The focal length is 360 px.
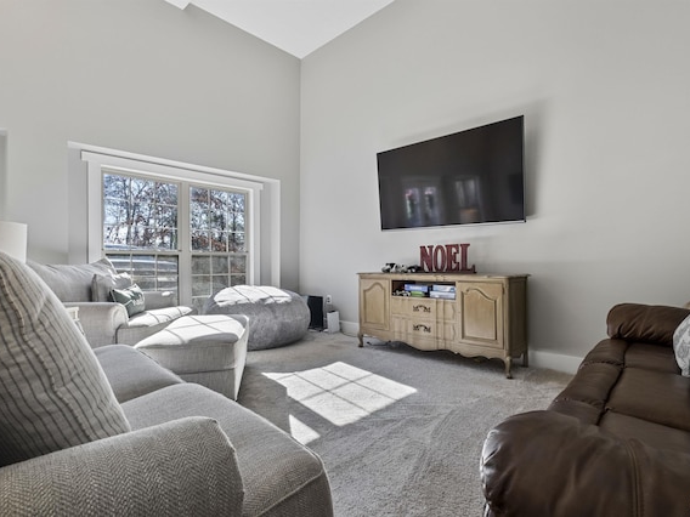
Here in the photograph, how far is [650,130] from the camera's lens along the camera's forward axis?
238 cm

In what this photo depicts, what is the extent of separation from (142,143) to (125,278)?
4.74 ft

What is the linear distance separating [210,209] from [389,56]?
2674mm

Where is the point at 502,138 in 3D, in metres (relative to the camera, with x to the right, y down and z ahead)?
(1.27, -0.96, 2.89)

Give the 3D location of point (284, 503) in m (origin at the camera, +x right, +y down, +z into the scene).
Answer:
(-0.12, 0.48, 0.72)

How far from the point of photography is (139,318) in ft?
8.91

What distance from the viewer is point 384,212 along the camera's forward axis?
3.80 meters

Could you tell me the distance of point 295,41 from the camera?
459 cm

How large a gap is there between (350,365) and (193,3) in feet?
13.5

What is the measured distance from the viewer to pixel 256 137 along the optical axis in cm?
455

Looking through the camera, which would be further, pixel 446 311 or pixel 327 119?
pixel 327 119

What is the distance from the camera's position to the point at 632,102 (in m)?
2.44

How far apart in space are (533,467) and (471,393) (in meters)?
1.99

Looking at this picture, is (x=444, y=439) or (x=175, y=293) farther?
(x=175, y=293)

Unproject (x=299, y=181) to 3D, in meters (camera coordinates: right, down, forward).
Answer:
(-0.62, -1.06, 4.99)

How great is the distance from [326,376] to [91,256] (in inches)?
100

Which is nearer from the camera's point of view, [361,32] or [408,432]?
[408,432]

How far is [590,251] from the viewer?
2610 millimetres

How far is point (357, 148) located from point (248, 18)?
192cm

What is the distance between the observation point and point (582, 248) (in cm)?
265

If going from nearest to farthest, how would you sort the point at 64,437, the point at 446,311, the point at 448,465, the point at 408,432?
the point at 64,437
the point at 448,465
the point at 408,432
the point at 446,311

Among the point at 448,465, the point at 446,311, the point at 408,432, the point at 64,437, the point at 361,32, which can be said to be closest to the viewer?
the point at 64,437

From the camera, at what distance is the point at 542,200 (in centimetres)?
284
